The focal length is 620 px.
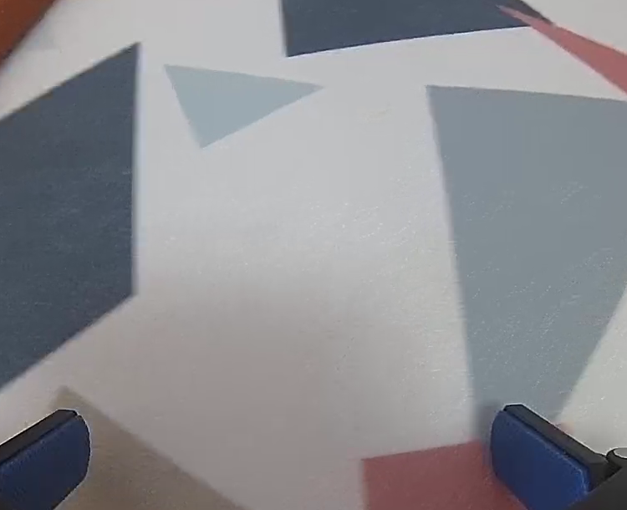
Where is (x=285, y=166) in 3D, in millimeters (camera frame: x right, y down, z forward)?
(-10, -30, 213)

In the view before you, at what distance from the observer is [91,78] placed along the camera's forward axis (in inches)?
10.00

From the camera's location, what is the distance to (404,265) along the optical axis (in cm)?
18.6

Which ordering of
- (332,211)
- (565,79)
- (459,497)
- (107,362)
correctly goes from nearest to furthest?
(459,497) < (107,362) < (332,211) < (565,79)

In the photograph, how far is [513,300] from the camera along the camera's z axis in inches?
6.95

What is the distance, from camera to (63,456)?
11.1 centimetres

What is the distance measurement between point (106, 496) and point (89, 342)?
1.91 inches

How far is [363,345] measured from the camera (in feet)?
0.566

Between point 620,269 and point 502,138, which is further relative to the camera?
point 502,138

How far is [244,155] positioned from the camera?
21.8 cm

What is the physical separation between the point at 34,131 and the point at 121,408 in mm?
134

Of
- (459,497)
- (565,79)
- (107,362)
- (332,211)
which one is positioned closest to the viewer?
(459,497)

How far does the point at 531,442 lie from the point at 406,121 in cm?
13.8

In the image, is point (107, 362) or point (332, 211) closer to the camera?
point (107, 362)

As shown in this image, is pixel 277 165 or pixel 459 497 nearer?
pixel 459 497

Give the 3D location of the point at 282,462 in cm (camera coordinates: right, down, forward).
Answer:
(-0.8, 5.3, 15.5)

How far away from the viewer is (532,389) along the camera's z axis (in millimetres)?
160

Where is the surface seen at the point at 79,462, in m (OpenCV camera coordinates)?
(-0.049, 0.043, 0.119)

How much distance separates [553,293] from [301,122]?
108 millimetres

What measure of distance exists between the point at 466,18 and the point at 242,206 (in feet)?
0.448

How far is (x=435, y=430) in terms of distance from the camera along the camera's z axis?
0.157 m

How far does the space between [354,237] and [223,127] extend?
0.070 meters

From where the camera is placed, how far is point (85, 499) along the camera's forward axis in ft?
0.496
